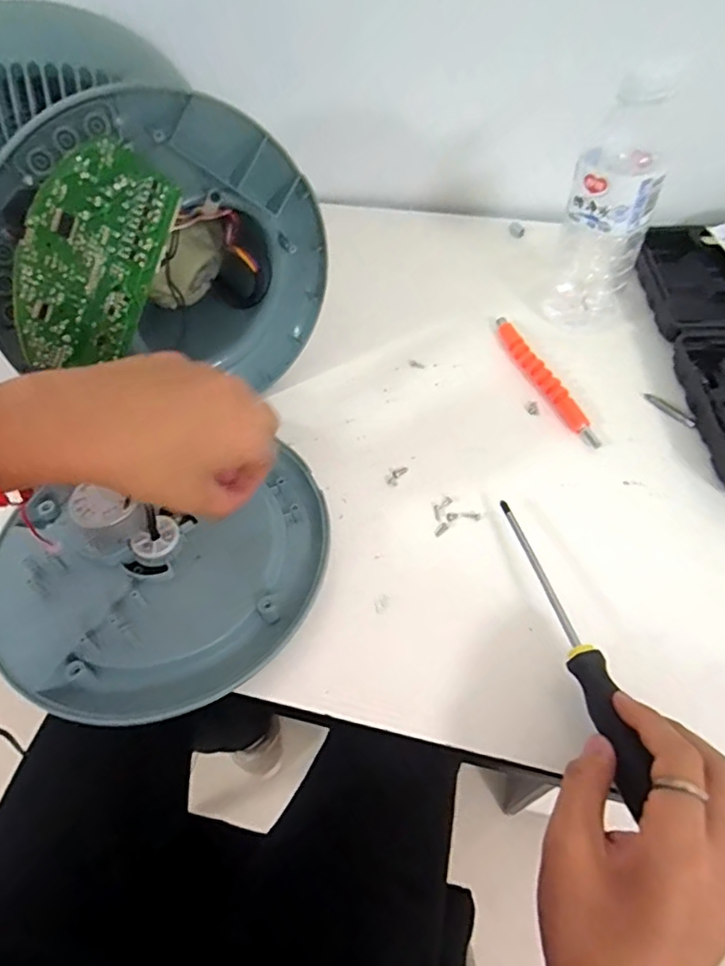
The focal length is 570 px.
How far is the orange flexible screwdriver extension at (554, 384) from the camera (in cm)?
51.4
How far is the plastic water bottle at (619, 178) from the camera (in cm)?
48.0
